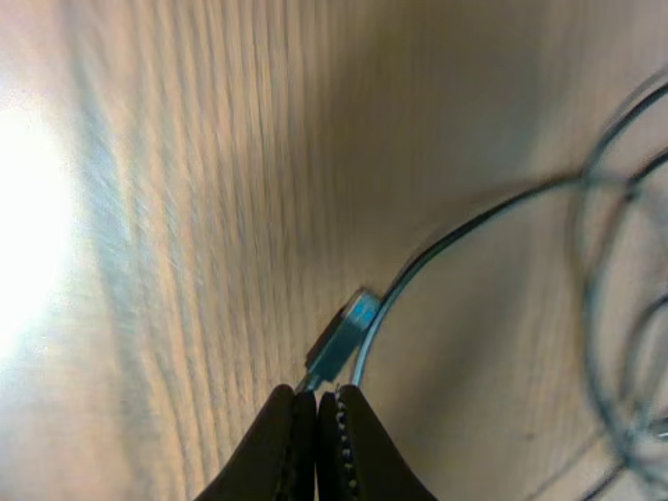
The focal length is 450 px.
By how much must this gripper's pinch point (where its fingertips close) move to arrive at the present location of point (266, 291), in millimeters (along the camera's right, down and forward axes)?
(-24, -17, 90)

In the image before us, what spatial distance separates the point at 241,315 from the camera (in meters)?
0.18

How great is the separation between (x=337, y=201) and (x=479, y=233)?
0.256ft

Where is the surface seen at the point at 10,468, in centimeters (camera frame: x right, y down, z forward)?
(-12.0, 8.0, 16.1)

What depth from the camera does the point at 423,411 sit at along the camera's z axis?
0.24m

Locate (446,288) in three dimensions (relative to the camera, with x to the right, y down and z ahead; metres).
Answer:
(0.054, 0.019, 0.223)

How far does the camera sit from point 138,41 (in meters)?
0.15

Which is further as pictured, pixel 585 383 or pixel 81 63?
pixel 585 383

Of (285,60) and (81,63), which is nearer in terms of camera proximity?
(81,63)

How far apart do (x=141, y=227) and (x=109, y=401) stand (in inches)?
2.72

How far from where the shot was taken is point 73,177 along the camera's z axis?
14.7cm

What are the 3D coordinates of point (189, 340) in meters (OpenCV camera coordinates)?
(-0.057, 0.035, 0.177)

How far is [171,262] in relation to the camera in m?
0.17

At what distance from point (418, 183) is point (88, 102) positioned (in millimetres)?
132

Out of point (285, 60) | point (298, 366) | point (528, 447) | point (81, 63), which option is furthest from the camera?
point (528, 447)

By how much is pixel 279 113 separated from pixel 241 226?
1.77 inches

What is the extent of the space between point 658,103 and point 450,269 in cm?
15.5

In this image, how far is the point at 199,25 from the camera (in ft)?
0.50

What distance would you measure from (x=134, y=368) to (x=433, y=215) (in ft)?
0.47

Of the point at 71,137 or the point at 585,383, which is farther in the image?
the point at 585,383

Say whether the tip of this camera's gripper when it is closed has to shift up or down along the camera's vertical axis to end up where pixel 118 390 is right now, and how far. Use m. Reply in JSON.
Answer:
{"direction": "down", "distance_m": 0.020}

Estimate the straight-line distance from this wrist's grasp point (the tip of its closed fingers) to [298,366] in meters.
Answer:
0.11

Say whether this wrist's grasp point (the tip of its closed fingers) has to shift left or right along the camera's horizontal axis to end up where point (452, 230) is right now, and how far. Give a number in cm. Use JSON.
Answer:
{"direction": "right", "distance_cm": 6.0}

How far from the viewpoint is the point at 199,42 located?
6.03 inches

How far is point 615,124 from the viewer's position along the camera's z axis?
243 mm

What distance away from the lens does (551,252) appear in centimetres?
24.6

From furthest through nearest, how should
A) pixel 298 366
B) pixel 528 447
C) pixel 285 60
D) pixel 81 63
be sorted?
pixel 528 447, pixel 298 366, pixel 285 60, pixel 81 63
